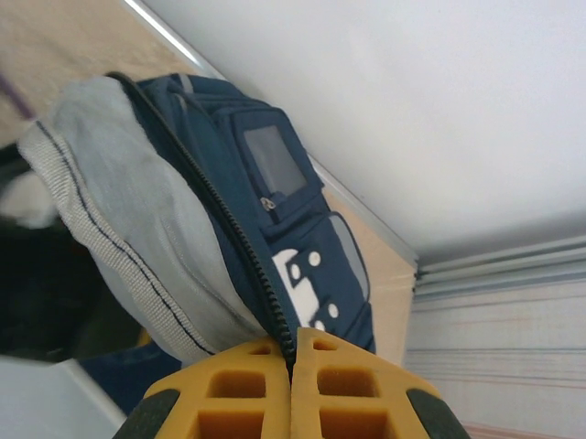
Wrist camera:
| the spot at (332, 162) camera range (inches) | 24.1 |
| depth difference (the spot at (23, 412) farther than the spot at (214, 263)) (inches) | 6.5 |
| 3D dist the spot at (214, 263) to the spot at (332, 162) (inches) | 21.3 |
| the spot at (519, 176) depth (from camera) (inches) | 20.4 |
| z offset the spot at (409, 364) from the spot at (199, 282) (inches) | 20.4 |
| depth reading for the spot at (394, 46) (inches) | 16.7 |
